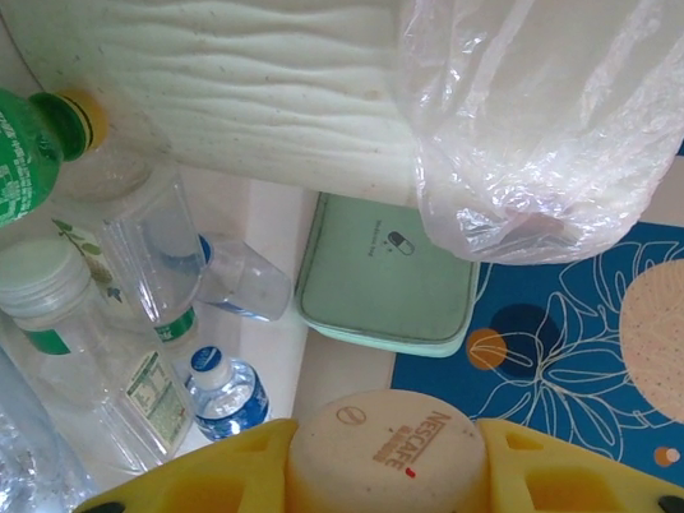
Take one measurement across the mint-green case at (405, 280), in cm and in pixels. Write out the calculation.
Real size ≈ 23.0 cm
Edge pixels: (303, 258), (475, 296)
Apparent size = √((475 - 303)² + (296 - 258)²) = 176 px
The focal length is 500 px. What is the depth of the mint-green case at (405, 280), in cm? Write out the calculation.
Depth = focal length · real size / apparent size = 500 · 23.0 / 176 = 65.3 cm
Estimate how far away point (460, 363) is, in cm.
75.3
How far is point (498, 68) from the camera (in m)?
0.165
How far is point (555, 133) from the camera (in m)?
0.174
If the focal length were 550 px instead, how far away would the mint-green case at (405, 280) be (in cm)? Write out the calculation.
Depth = focal length · real size / apparent size = 550 · 23.0 / 176 = 71.9 cm
